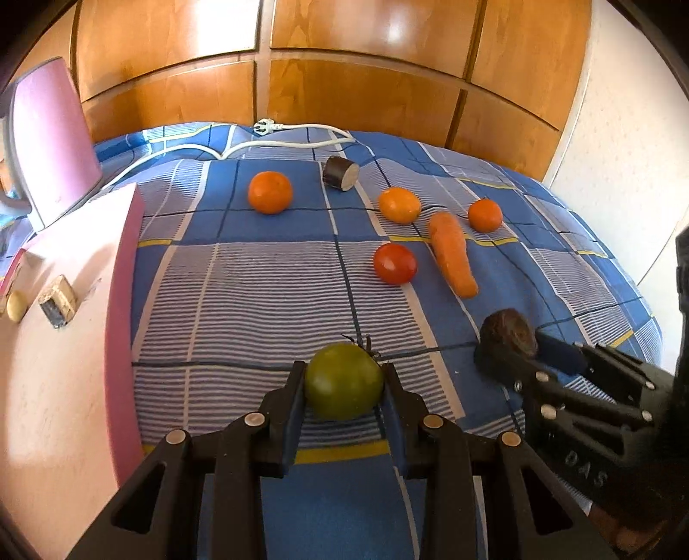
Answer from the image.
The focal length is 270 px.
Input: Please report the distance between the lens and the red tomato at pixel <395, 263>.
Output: 16.7 cm
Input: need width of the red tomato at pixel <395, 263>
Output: 3.1 cm
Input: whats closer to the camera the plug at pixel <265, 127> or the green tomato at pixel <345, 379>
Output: the green tomato
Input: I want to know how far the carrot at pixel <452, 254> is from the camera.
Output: 18.4 cm
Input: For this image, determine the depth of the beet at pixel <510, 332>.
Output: 12.7 cm
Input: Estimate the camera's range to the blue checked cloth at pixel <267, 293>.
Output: 15.9 cm
